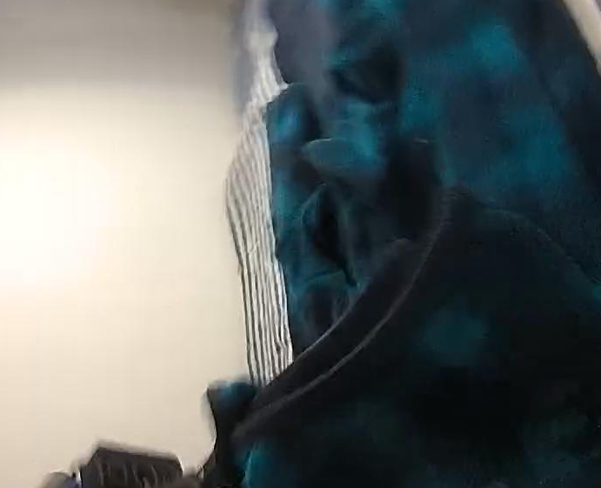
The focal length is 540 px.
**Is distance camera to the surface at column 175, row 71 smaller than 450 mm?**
no

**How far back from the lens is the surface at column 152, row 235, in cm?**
roughly 76.2 cm

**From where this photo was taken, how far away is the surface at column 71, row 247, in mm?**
roughly 719 mm

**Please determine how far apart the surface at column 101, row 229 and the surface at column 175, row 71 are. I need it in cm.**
roughly 31.3 cm

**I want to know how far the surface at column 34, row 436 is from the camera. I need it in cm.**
roughly 61.3 cm

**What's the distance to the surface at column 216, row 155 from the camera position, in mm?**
roughly 838 mm

